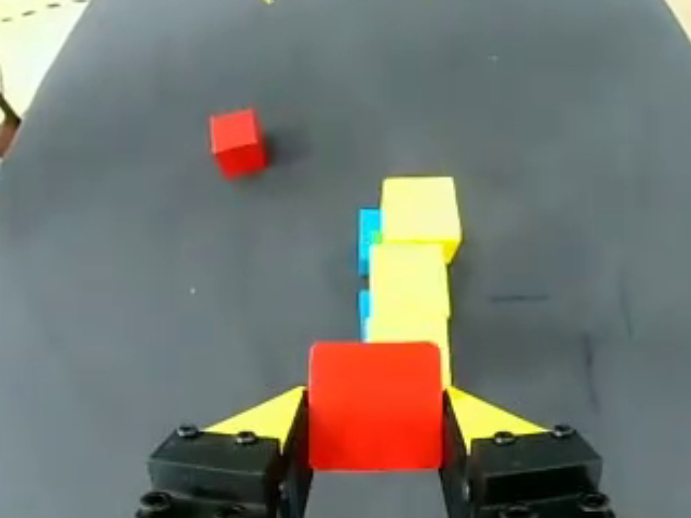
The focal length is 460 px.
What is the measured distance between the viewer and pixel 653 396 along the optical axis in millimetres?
227

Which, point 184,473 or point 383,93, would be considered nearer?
point 184,473

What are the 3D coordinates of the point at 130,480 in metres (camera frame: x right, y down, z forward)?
(-0.130, 0.132, 0.227)

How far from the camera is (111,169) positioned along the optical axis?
0.310 metres

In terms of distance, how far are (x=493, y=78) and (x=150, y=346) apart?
312 millimetres

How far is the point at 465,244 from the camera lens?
0.274 metres

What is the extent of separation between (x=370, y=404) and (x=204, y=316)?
182 mm

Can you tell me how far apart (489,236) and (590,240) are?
7.1 cm

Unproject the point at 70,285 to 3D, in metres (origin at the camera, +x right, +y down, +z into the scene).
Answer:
(-0.192, 0.021, 0.276)

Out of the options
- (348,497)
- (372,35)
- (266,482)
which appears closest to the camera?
(266,482)

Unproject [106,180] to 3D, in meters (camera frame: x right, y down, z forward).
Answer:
(-0.180, -0.056, 0.306)

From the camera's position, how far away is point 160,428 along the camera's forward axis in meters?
0.239

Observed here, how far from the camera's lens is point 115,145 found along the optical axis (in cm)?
31.8

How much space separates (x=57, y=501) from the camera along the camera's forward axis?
22.0 centimetres

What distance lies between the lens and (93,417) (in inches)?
9.52

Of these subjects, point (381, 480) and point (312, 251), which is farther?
point (312, 251)

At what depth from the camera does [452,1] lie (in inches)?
14.37

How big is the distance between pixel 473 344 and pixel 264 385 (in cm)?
12.0

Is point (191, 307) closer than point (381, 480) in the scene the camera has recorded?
No

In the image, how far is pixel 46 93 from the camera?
0.349 meters

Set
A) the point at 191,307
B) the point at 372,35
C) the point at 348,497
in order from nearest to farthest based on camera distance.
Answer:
the point at 348,497
the point at 191,307
the point at 372,35

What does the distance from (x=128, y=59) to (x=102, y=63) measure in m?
0.030
